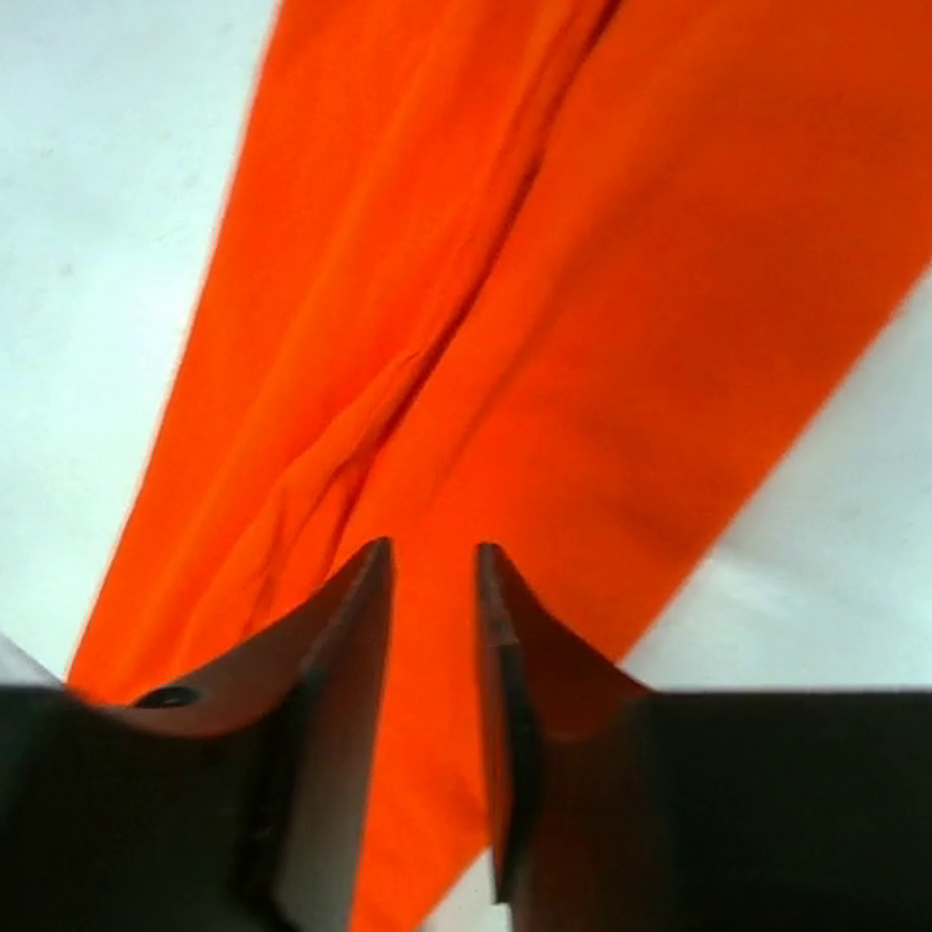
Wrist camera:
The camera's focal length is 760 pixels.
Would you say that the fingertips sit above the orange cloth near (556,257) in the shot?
no
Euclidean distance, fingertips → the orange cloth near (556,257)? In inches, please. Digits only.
3.8
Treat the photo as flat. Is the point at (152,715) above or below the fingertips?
below
